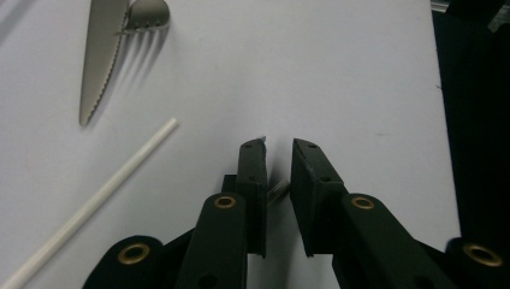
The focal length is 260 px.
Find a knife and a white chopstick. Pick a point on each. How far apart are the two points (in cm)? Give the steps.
Knife: at (105, 53), depth: about 13.8 cm
White chopstick: at (40, 258), depth: about 10.1 cm
Difference in the image plane: about 9.3 cm
Depth difference = 13.8 - 10.1 = 3.7 cm
Distance = sqrt(difference in the image plane^2 + depth difference^2) = sqrt(9.3^2 + 3.7^2) = 10.0 cm
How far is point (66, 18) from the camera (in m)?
0.15
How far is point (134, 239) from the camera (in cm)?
6.1
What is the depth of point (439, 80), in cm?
13.9
